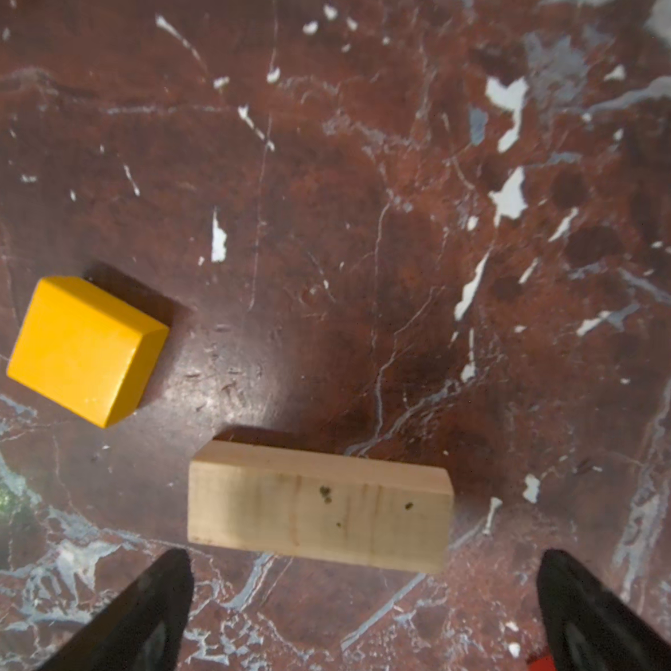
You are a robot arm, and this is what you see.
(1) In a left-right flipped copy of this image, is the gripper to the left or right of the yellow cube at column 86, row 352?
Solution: left
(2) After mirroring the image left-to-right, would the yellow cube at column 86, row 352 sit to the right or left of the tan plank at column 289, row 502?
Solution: right
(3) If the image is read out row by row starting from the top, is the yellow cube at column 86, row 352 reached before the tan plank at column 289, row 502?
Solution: yes
